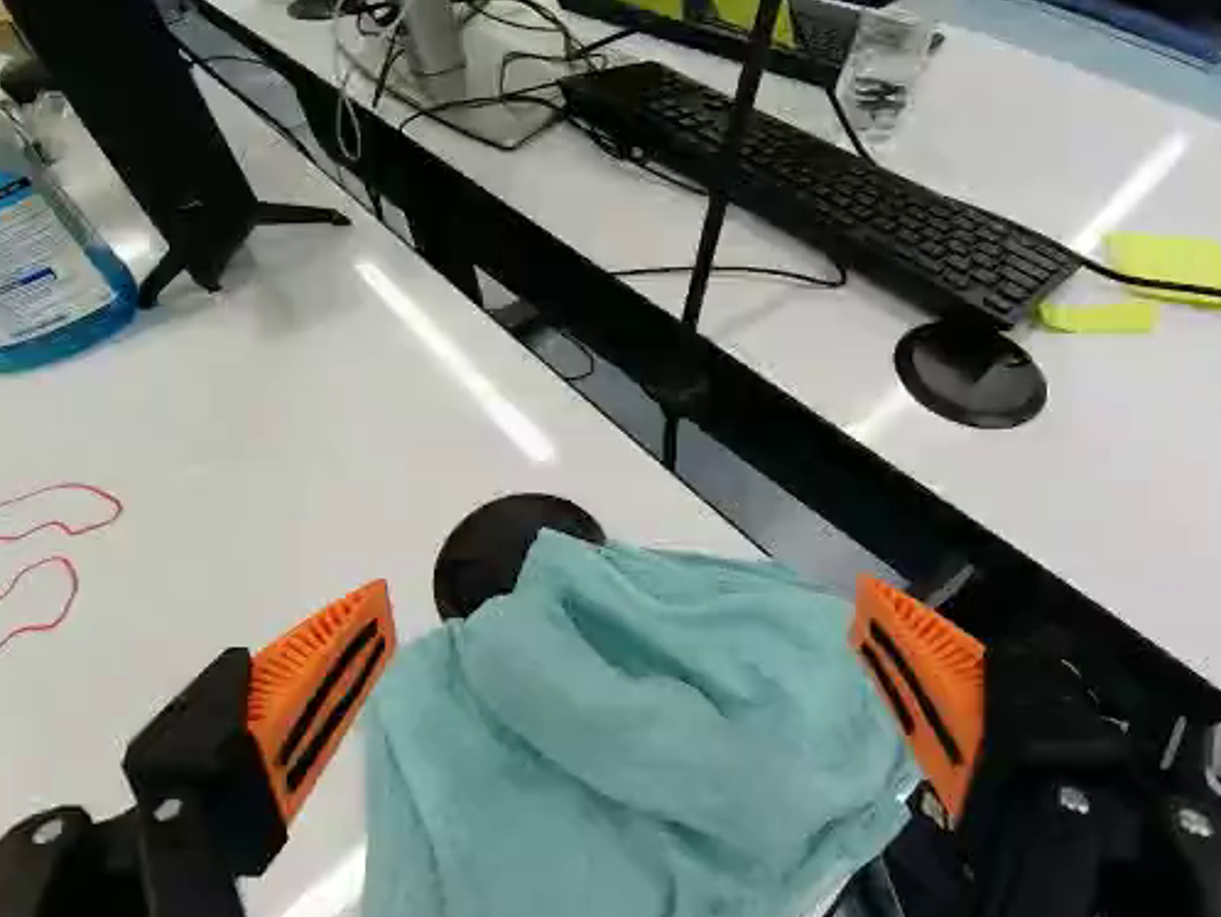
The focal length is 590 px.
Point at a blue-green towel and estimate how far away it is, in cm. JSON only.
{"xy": [631, 766], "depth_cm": 20.4}
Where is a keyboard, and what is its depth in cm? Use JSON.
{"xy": [947, 256], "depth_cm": 38.7}
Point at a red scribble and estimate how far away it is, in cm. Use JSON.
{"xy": [52, 562], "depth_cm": 29.7}
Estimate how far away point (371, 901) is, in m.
0.201
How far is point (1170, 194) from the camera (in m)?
0.479
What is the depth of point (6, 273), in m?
0.329
